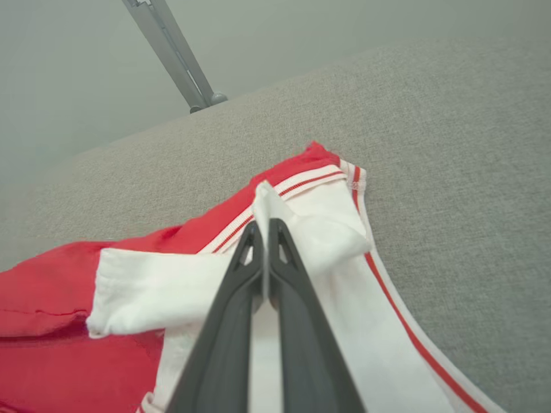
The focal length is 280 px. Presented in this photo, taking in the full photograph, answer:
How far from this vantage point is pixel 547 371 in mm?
118

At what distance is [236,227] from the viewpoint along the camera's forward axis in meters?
0.170

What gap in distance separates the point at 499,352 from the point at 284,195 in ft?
0.399

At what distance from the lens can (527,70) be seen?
0.231 m

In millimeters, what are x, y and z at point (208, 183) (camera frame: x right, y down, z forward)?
(-61, -21, 254)

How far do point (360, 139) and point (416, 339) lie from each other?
15.1 centimetres

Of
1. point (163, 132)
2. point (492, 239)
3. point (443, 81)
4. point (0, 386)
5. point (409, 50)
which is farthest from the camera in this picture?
point (163, 132)

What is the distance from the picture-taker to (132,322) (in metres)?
0.123

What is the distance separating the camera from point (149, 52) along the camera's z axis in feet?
1.972

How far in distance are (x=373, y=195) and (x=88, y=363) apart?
21.7cm

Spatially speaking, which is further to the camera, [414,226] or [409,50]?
[409,50]

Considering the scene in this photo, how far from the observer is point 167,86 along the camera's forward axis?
2.167ft

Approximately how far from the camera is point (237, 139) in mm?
287

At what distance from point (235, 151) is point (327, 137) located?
0.089 m

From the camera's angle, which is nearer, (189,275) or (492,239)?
(189,275)

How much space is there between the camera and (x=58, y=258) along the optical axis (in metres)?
0.206

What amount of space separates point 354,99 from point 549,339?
220mm

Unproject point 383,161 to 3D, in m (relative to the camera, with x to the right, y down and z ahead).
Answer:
(0.078, -0.033, 0.211)

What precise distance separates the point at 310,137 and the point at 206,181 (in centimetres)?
10.2

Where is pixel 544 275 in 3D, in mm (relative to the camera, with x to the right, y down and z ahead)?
(128, 33, 139)

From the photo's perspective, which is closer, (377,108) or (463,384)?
(463,384)

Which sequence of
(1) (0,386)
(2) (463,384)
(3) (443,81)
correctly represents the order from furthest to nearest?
(3) (443,81)
(1) (0,386)
(2) (463,384)

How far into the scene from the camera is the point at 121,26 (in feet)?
1.834
